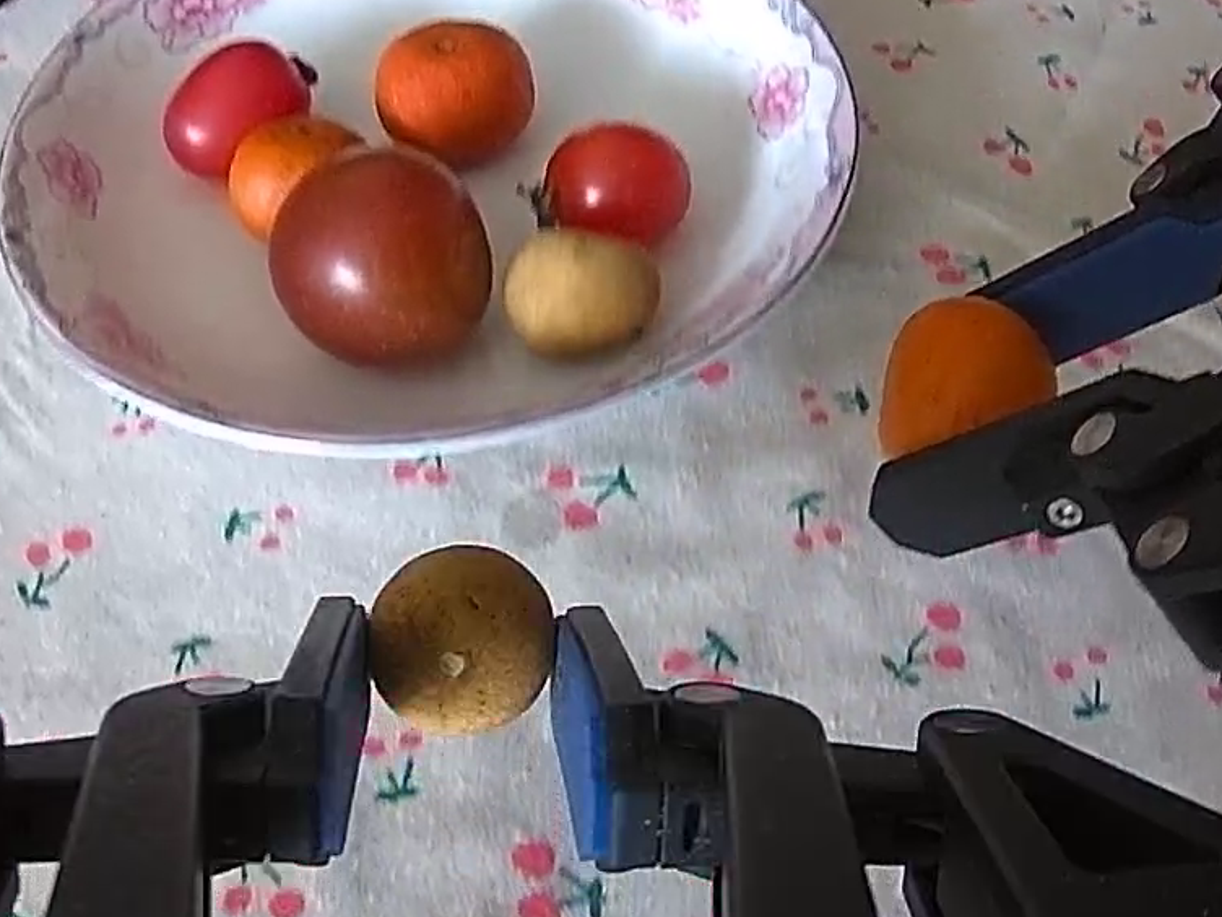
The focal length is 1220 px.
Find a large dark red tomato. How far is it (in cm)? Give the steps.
Pixel: (382, 259)
Edges: (268, 257), (493, 257)
Span in the image = 493 - 268 = 225 px
True span ≈ 4.1 cm
Depth = focal length * true span / span in the image = 1220 * 4.1 / 225 = 22.2 cm
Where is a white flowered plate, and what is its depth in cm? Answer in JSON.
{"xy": [634, 10], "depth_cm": 28.9}
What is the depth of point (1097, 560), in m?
0.20
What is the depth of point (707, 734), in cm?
10.5
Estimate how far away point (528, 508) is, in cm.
22.0
